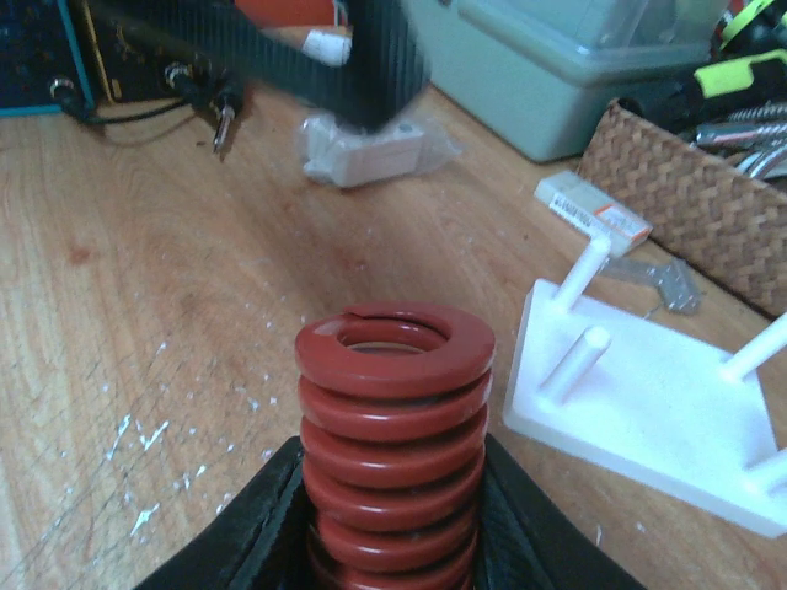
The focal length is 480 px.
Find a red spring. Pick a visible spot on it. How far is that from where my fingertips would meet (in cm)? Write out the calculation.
Where the fingertips would meet: at (394, 457), depth ≈ 9.6 cm
Red spring: at (395, 386), depth ≈ 5.9 cm
Forward = object depth - fingertip depth = 5.9 - 9.6 = -3.7 cm
Right of the fingertips ≈ 0.0 cm
Down from the fingertips ≈ -2.1 cm
Straight-line distance = √(forward² + right² + down²) = √((-3.7)² + 0.0² + (-2.1)²) = 4.3 cm
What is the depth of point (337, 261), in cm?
33.5
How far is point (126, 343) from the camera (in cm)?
25.8
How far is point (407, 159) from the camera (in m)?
0.413
